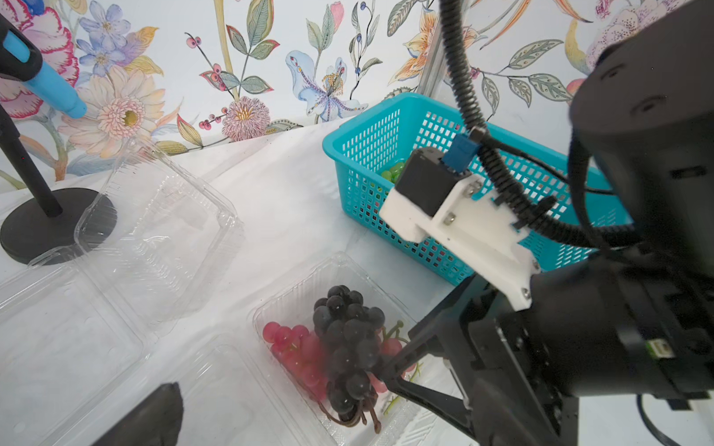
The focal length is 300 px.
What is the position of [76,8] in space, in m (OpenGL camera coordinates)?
(-0.316, 0.226, -0.311)

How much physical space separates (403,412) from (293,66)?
516 mm

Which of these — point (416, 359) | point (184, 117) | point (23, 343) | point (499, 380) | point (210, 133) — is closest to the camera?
point (499, 380)

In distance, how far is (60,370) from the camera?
235 millimetres

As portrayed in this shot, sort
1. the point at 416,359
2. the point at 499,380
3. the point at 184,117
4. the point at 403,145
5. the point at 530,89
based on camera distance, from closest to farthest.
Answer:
1. the point at 499,380
2. the point at 416,359
3. the point at 184,117
4. the point at 403,145
5. the point at 530,89

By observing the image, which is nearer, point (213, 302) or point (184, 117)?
point (213, 302)

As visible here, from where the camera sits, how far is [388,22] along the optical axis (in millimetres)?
606

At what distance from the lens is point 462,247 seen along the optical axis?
0.507 feet

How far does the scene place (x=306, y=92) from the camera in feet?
1.888

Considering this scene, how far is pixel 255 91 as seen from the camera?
50.5 cm

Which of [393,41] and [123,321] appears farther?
[393,41]

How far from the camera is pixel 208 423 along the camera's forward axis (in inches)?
9.30

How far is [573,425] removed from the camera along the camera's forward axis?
0.142m

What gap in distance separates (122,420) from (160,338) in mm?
251

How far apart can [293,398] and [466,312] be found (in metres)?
0.191

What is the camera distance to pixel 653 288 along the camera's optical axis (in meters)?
0.124

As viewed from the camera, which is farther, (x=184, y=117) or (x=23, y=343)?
(x=184, y=117)

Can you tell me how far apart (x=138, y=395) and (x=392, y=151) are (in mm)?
468

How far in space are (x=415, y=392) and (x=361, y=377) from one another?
0.043 meters

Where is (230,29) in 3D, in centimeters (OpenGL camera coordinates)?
(-18.6, 26.4, -42.6)

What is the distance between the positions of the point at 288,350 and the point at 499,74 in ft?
2.194

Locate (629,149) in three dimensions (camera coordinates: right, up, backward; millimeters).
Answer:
(74, 19, -90)

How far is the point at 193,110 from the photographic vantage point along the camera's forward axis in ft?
1.495
